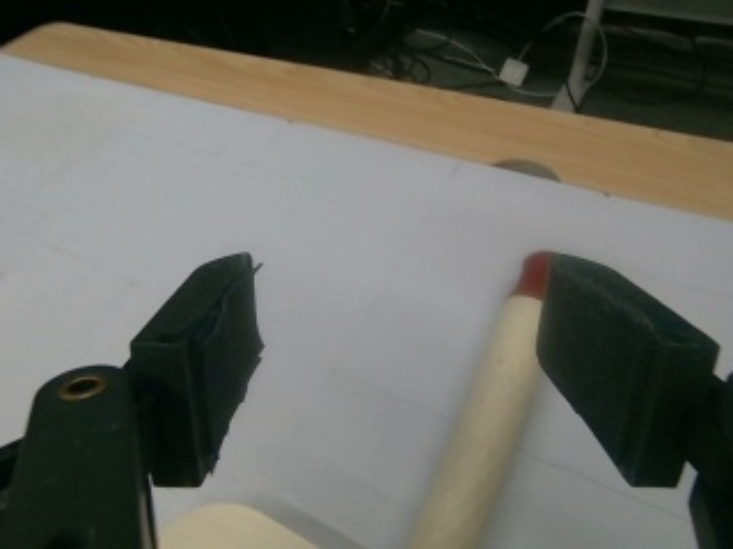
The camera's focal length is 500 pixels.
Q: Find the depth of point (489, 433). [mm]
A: 170
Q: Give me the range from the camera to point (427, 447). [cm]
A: 18.8
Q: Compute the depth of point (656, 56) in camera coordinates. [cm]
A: 158.9
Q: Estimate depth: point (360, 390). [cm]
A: 20.5
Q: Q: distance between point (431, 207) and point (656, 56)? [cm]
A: 172.3
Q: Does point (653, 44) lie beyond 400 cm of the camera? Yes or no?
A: No
